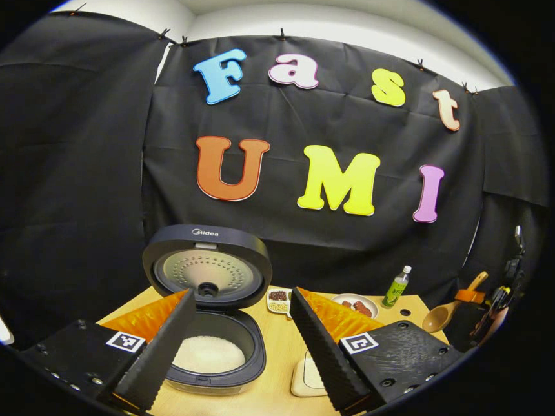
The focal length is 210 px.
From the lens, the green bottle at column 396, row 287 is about 615mm away.
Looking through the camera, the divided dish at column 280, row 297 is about 683mm away.
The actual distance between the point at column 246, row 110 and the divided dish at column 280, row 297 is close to 854mm.
